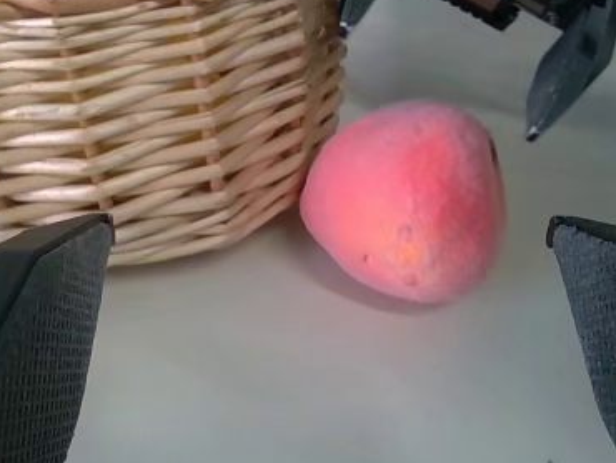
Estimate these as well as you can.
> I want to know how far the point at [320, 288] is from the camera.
About 22.5 cm
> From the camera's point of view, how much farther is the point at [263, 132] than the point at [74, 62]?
About 4.6 cm
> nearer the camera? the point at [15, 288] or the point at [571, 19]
The point at [15, 288]
